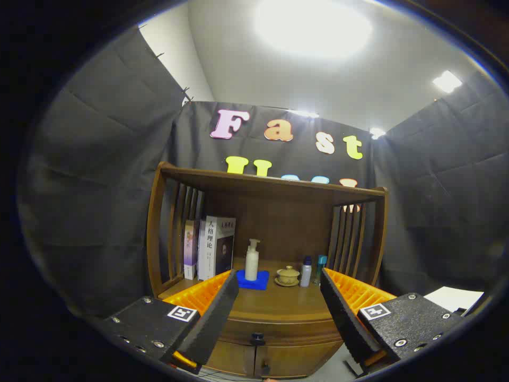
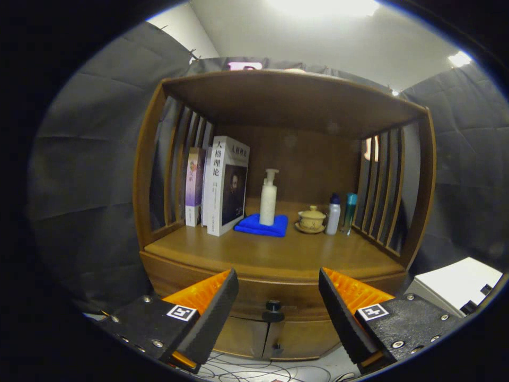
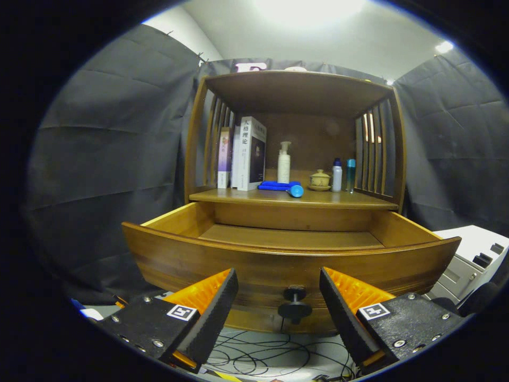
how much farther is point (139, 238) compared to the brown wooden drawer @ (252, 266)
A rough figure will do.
3 centimetres.
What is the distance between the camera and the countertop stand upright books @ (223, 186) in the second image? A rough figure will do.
40 centimetres.
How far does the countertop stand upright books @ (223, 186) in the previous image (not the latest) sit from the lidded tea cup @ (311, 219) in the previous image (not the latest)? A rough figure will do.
25 centimetres.
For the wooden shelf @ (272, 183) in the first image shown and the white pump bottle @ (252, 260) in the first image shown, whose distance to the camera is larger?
The white pump bottle.
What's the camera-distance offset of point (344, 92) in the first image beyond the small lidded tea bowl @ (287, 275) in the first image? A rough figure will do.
115 centimetres.
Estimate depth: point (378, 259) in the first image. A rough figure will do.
29 centimetres.
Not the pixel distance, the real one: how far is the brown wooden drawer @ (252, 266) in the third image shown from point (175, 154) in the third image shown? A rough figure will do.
101 centimetres.
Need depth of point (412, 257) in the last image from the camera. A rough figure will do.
12 centimetres.
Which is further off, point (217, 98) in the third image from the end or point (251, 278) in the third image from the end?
Point (217, 98) in the third image from the end.
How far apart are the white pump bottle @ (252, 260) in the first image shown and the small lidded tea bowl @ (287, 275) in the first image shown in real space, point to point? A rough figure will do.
14 centimetres.
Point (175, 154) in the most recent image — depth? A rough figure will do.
97 centimetres.
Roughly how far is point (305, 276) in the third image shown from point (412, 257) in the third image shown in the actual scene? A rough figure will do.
13 centimetres.
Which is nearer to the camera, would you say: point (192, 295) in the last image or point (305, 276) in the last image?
Point (192, 295) in the last image.
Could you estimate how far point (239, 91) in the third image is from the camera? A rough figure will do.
47 centimetres.
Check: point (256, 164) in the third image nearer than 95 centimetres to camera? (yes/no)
Yes.
